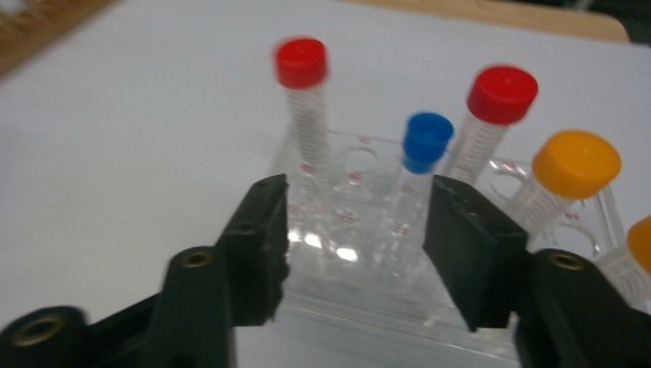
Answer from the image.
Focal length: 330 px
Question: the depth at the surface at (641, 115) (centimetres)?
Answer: 27 cm.

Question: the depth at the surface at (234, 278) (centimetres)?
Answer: 7 cm.

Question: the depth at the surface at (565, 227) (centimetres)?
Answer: 22 cm.

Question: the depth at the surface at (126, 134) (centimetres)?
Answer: 28 cm.

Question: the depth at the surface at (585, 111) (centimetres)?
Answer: 28 cm.

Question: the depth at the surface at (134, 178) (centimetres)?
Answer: 25 cm.

